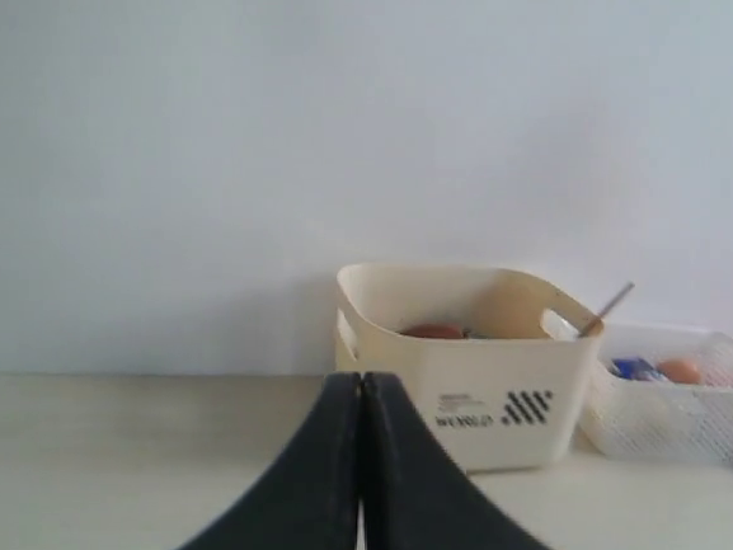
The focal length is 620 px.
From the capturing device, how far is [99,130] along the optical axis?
587 mm

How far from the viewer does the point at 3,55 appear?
0.545 m

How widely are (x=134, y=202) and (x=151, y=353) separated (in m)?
0.176

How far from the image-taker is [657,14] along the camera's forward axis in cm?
63.2

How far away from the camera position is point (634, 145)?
69.2 cm

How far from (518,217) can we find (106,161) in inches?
17.25

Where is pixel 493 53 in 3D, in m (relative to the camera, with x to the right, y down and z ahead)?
(0.127, -0.221, 0.621)

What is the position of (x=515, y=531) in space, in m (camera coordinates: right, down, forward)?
(0.016, 0.028, 0.071)

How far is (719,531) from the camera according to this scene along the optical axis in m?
0.578

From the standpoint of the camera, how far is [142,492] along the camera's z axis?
1.787 feet

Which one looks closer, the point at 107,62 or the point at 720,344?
the point at 107,62

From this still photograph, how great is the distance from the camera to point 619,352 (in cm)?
74.9

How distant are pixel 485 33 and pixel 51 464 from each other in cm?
56.8

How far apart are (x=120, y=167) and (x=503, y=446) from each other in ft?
1.490

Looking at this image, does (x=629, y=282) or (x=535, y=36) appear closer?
(x=535, y=36)

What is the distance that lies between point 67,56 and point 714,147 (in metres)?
0.679

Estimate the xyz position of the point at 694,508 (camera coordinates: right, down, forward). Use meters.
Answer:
(0.306, 0.218, 0.602)

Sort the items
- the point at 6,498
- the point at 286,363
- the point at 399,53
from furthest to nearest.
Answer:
the point at 286,363 > the point at 399,53 > the point at 6,498

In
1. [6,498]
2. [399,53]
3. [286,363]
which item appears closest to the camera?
[6,498]

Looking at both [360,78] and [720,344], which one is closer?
[360,78]

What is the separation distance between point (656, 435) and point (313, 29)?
522 mm

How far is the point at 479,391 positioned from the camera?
0.561 m

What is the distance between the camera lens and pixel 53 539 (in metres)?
0.489
